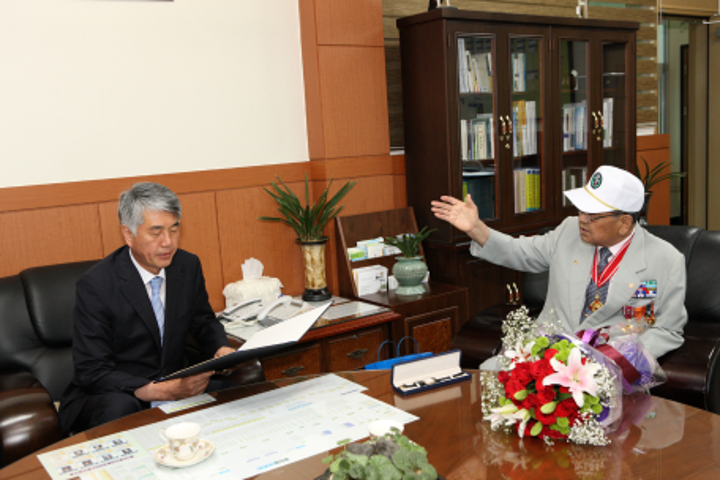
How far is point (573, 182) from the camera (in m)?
4.289
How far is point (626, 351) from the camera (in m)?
1.749
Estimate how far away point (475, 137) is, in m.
3.762
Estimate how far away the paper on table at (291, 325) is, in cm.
195.8
